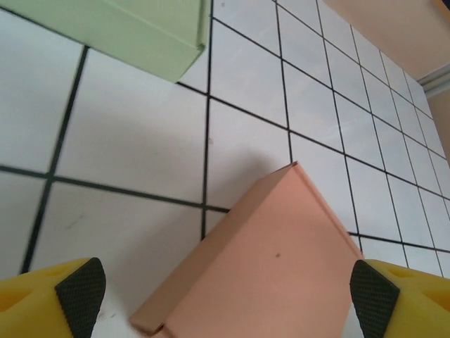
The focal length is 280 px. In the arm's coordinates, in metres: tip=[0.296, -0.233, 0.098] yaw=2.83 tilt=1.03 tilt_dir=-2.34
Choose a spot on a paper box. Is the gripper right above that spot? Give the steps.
Paper box: at (267, 260)
Going straight down, the gripper lands at: (134, 281)
Offset right in the picture ≈ 0.066 m
Offset up in the picture ≈ 0.012 m
Picture right, in the arm's axes = (cos(yaw), sin(yaw)) = (cos(2.83), sin(2.83)) = (-0.952, 0.307)
Picture up, in the arm's axes = (-sin(yaw), cos(yaw)) = (-0.307, -0.952)
Move = offset right × picture right + offset up × picture up = 0.066 × (-0.952, 0.307) + 0.012 × (-0.307, -0.952) = (-0.067, 0.009) m
New position = tip + move = (0.296, -0.233) + (-0.067, 0.009) = (0.229, -0.224) m
Distance to move = √((-0.067)² + 0.009²) = 0.068 m
Lined up (within 0.02 m)? 0.068 ≥ 0.02, so no
